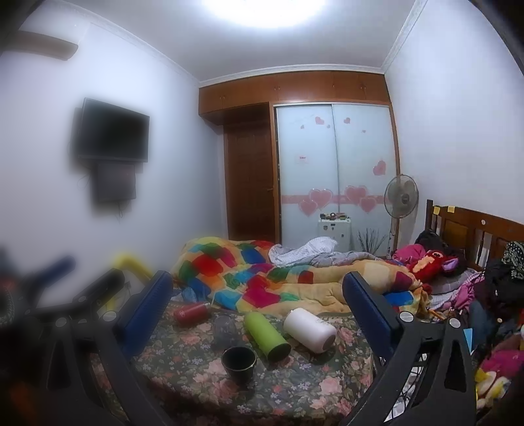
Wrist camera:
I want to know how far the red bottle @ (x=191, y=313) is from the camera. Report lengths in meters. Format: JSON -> {"estimate_m": 0.57}
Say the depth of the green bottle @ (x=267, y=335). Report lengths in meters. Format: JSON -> {"estimate_m": 0.45}
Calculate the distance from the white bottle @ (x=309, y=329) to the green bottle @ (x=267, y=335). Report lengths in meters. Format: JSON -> {"estimate_m": 0.11}
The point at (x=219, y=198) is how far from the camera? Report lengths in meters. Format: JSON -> {"estimate_m": 3.26}
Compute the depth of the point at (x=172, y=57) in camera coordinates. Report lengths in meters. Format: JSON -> {"estimate_m": 1.61}
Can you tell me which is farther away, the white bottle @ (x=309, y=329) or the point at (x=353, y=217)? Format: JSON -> {"estimate": "point at (x=353, y=217)"}
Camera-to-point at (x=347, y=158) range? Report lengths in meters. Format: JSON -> {"estimate_m": 2.13}
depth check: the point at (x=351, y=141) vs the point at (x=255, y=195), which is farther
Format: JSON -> {"estimate": "point at (x=255, y=195)"}
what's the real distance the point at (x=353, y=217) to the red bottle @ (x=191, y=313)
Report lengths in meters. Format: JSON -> {"estimate_m": 2.14}
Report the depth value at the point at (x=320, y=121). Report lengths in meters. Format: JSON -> {"estimate_m": 2.16}
